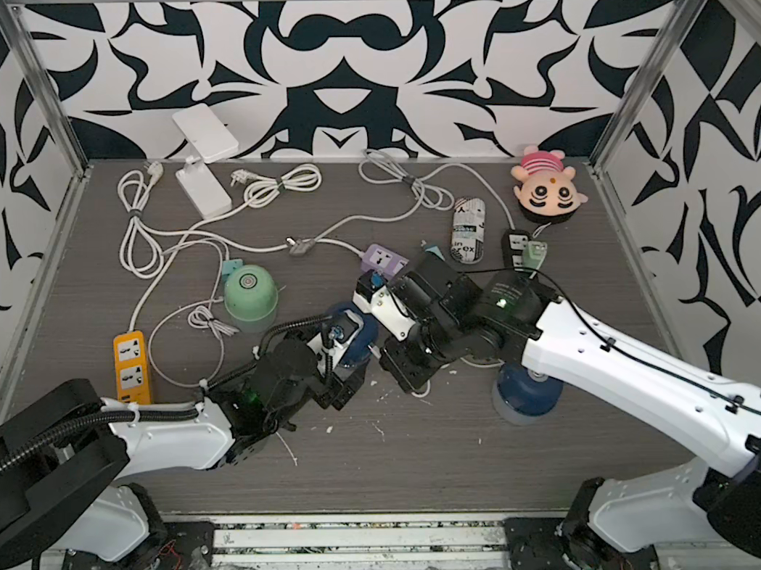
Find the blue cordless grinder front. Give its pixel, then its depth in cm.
(522, 395), 80.2 cm
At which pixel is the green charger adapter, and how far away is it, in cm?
(532, 253), 98.1 cm
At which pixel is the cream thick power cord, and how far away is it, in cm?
(299, 246), 104.9 cm
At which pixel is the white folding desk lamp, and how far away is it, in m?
(209, 141), 0.910 m
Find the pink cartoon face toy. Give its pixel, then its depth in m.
(545, 190), 1.065 m
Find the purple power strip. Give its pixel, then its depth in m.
(373, 252), 1.044 m
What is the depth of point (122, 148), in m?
1.226
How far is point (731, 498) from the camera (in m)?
0.425
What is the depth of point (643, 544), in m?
0.599
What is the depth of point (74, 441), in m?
0.491
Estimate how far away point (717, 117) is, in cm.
91.0
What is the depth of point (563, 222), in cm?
109.6
